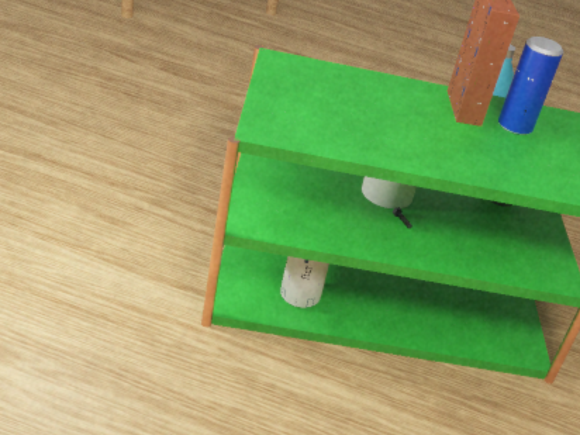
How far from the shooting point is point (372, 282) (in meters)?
1.295

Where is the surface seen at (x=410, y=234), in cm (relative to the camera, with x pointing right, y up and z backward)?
(17.3, -2.4, -116.1)

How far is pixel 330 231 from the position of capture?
1.136m

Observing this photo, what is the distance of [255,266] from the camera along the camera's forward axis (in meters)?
1.280

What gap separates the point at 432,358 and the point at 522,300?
8.79 inches

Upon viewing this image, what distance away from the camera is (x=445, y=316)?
1.258 meters

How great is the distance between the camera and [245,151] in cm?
101.3

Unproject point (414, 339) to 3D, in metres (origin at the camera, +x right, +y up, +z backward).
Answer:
(0.186, -0.182, -1.204)

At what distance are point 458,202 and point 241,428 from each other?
0.478 metres

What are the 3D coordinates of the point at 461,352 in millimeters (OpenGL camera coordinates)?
(254, -201, -1198)

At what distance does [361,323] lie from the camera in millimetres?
1216

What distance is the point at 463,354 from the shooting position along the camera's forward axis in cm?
119.7

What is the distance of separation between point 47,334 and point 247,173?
1.158 ft

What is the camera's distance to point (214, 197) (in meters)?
1.436

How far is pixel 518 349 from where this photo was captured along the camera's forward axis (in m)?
1.223
